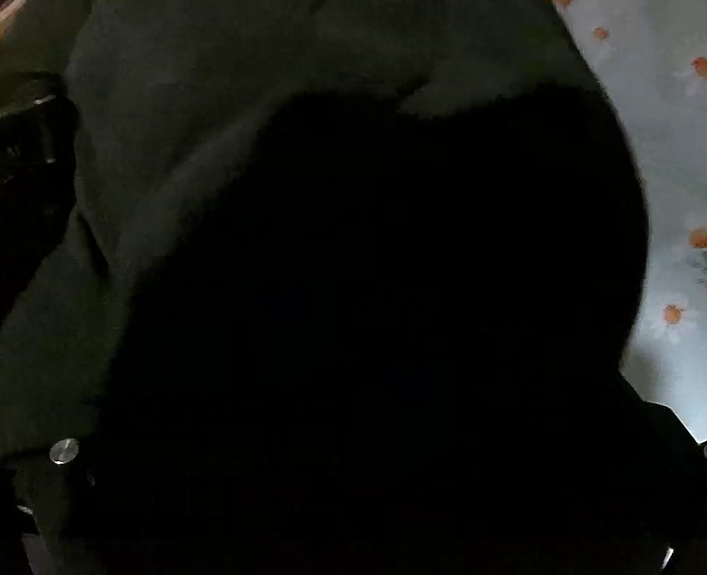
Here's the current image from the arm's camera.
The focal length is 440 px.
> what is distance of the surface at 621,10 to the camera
It's about 23.6cm away.
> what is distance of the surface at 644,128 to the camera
It's about 23.1cm away.
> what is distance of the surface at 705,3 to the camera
It's about 21.4cm away.
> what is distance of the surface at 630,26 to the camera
It's about 23.3cm away.
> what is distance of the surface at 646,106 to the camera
It's about 22.9cm away.
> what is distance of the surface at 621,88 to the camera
It's about 23.6cm away.
